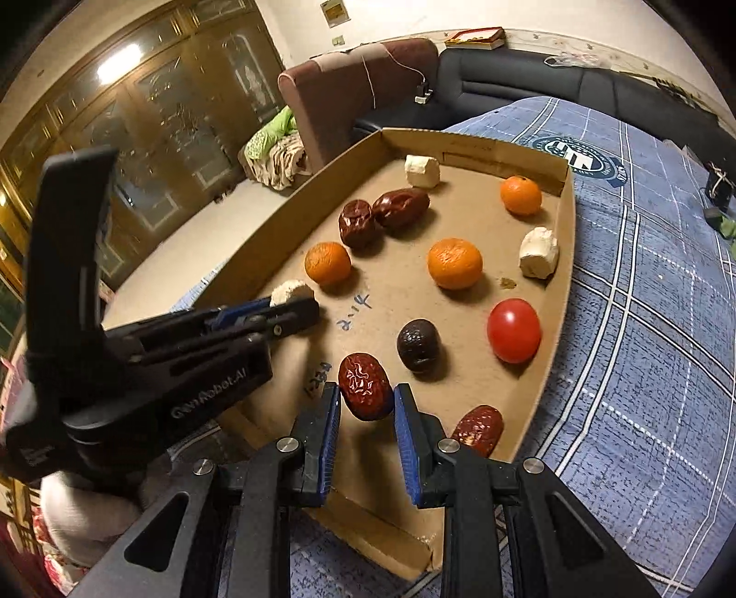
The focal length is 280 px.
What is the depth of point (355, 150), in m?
0.250
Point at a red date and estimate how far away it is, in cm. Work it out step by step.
Pixel: (365, 385)
Opposite edges: (352, 354), (378, 420)
Apparent size = sqrt((378 - 352)**2 + (420 - 354)**2) = 71 px
Real size ~ 3.2 cm
Distance from the camera = focal length * real size / apparent size = 280 * 3.2 / 71 = 12.6 cm
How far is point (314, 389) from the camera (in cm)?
15.5
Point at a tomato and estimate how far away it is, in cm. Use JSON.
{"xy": [513, 330], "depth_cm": 12.0}
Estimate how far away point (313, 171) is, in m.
1.477
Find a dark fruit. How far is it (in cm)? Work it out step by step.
Pixel: (417, 345)
Opposite edges: (412, 320), (425, 373)
Apparent size = sqrt((425 - 412)**2 + (373 - 320)**2) = 55 px
Real size ~ 2.7 cm
Distance from the camera = focal length * real size / apparent size = 280 * 2.7 / 55 = 13.7 cm
